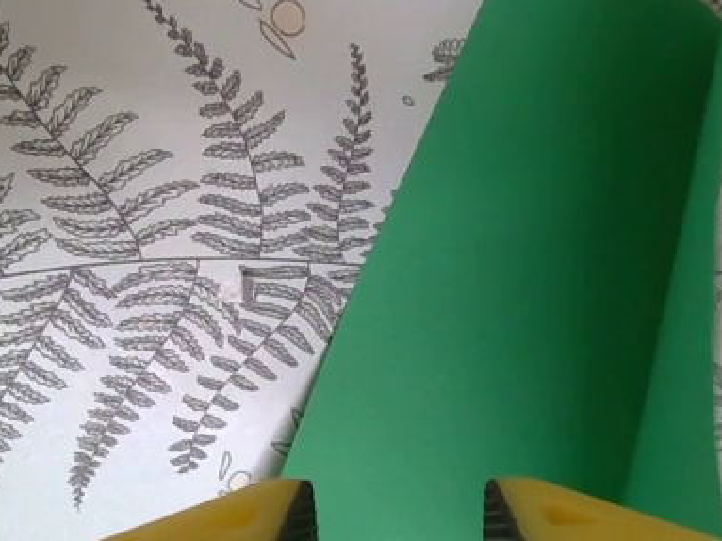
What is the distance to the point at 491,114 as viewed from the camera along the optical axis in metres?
0.177

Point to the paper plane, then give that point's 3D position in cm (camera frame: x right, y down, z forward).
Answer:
(534,278), at (4.7, 0.2, 19.8)

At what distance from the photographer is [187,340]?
158 mm

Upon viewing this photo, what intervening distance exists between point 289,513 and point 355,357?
98 mm

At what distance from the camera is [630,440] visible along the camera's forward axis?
0.785 feet

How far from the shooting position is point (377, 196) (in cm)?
16.9

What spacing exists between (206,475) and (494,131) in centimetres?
10.6

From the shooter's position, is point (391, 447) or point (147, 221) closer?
point (147, 221)

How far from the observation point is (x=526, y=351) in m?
0.205

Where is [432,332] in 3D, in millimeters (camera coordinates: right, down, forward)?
(18, 16, 187)

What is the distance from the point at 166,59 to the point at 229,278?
1.84 inches

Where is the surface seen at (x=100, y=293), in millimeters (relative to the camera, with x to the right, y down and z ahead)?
(-51, 4, 147)

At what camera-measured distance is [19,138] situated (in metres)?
0.132

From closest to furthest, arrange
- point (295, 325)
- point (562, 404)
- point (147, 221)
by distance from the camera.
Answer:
point (147, 221) < point (295, 325) < point (562, 404)

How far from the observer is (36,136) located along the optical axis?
0.133 metres

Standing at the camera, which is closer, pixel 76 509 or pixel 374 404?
pixel 76 509

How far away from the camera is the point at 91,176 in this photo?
139 millimetres
